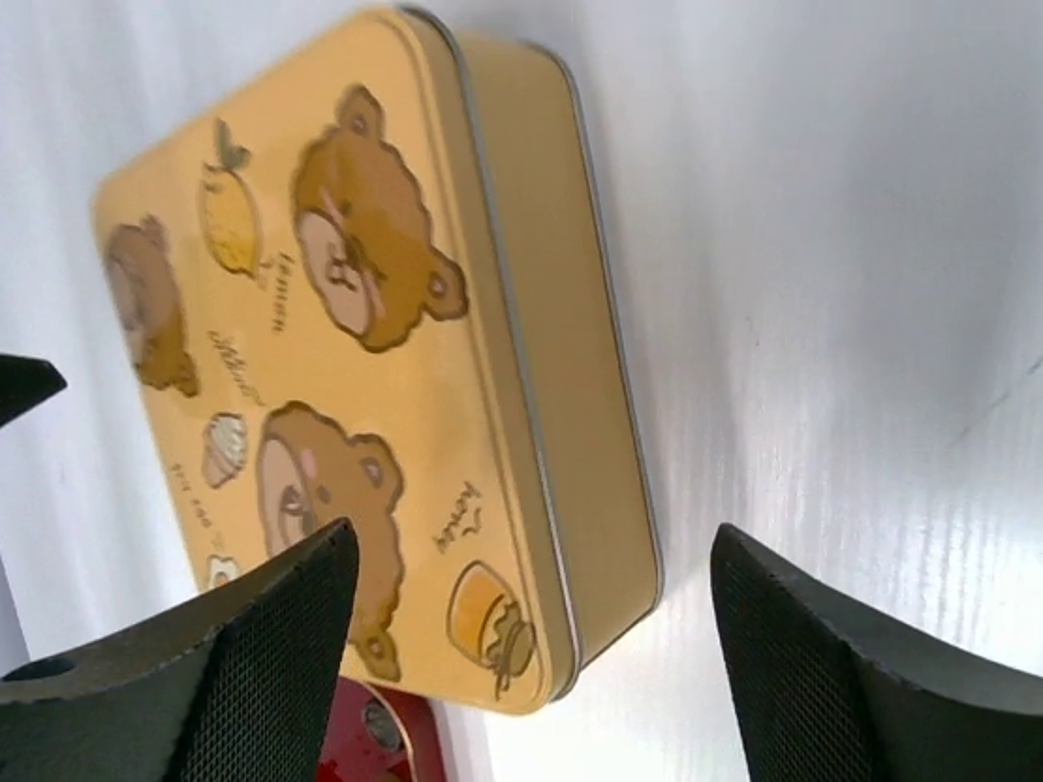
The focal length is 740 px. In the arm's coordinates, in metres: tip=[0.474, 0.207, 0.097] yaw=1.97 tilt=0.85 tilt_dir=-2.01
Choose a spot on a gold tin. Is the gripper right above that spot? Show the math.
Gold tin: pixel (358, 262)
Spot straight below the gripper: (705, 453)
Gap right in the picture ~ -0.071 m
Gap up in the picture ~ 0.053 m
Picture right, in the arm's axes = (cos(yaw), sin(yaw)) = (cos(1.97), sin(1.97)) = (-0.389, 0.921)
Picture up, in the arm's axes = (-sin(yaw), cos(yaw)) = (-0.921, -0.389)
Move = gap right * picture right + gap up * picture up = -0.071 * (-0.389, 0.921) + 0.053 * (-0.921, -0.389) = (-0.021, -0.086) m
Goal = tip + move = (0.474, 0.207) + (-0.021, -0.086) = (0.453, 0.121) m
Length of the move = sqrt((-0.021)**2 + (-0.086)**2) = 0.089 m
Lined up (within 0.02 m)? 0.089 >= 0.02, so no
